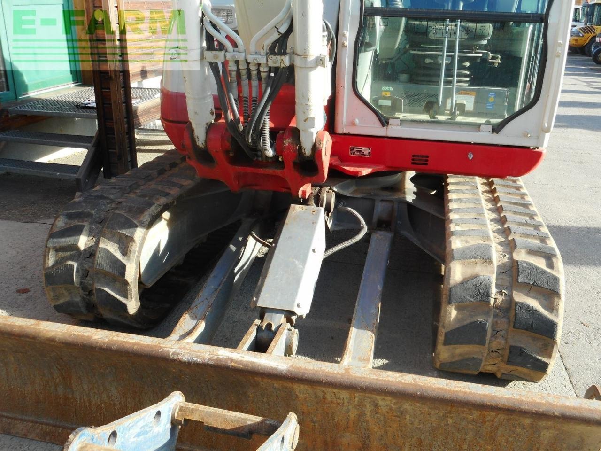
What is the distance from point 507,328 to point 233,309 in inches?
77.4

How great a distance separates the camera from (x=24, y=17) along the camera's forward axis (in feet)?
22.9

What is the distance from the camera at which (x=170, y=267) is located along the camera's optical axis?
3818mm

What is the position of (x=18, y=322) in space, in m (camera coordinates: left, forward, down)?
(1.27, 2.60, 0.44)

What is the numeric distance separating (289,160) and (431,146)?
3.23ft

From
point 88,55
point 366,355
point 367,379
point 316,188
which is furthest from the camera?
point 88,55

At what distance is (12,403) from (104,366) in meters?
0.59

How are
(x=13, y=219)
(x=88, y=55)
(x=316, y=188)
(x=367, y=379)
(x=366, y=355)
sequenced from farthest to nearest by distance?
(x=88, y=55)
(x=13, y=219)
(x=316, y=188)
(x=366, y=355)
(x=367, y=379)

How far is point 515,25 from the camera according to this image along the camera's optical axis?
3.33 meters

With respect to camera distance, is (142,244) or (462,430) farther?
(142,244)

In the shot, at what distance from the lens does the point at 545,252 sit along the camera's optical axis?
10.1 feet

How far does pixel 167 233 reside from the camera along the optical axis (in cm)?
371

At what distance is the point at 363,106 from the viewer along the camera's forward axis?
3.57 meters

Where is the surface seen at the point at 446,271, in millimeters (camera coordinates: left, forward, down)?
(-777, 3074, 244)

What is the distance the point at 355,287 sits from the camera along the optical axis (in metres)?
4.53

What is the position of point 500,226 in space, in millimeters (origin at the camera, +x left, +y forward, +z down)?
(-1199, 3451, 7)

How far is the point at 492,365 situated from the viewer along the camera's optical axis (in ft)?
10.2

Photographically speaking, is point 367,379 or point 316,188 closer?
point 367,379

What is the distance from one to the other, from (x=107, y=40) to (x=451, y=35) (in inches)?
141

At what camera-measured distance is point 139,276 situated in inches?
137

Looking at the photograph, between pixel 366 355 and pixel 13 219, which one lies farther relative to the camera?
pixel 13 219

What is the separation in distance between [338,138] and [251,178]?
613 mm

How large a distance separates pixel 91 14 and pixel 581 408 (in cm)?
535
